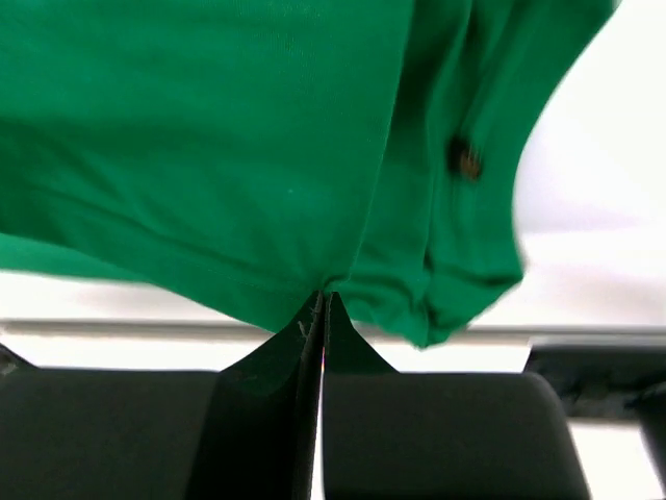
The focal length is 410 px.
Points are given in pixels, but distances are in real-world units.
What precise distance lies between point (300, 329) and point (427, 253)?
0.105 meters

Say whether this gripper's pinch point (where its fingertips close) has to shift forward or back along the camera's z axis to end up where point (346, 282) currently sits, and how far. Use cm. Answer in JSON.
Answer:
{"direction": "forward", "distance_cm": 6.5}

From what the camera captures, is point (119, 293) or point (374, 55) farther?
point (119, 293)

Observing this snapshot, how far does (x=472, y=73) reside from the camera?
13.5 cm

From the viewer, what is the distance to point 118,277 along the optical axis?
0.798 feet

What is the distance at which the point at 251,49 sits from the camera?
13.5 centimetres

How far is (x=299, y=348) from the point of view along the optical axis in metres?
0.092

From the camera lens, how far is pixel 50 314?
303 millimetres

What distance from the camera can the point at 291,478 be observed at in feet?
0.225

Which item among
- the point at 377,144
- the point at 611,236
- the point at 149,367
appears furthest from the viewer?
the point at 149,367

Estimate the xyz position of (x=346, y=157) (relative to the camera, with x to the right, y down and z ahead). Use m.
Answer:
(0.001, -0.035, 0.160)

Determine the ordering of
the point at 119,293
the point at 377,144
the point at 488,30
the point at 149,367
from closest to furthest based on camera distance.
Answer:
the point at 488,30 → the point at 377,144 → the point at 119,293 → the point at 149,367

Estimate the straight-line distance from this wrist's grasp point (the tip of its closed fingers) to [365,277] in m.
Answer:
0.067

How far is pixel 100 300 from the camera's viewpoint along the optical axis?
279mm

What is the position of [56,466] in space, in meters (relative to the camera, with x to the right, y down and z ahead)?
(-0.021, 0.016, 0.030)

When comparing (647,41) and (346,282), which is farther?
(346,282)

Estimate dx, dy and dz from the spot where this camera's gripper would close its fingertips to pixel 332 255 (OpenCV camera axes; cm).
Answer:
(0.1, -1.5, 4.5)

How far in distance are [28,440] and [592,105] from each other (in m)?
0.175

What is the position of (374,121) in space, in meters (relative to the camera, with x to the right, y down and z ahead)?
(0.012, -0.045, 0.148)

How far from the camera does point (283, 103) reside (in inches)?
5.82

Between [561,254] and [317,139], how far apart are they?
134 mm

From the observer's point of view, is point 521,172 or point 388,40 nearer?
point 388,40

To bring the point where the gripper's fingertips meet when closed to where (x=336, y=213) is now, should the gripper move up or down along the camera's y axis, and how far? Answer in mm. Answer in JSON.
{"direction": "up", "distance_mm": 34}

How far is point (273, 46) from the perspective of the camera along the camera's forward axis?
0.437ft

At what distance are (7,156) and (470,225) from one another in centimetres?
20.8

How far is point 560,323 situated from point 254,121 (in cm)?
20.8
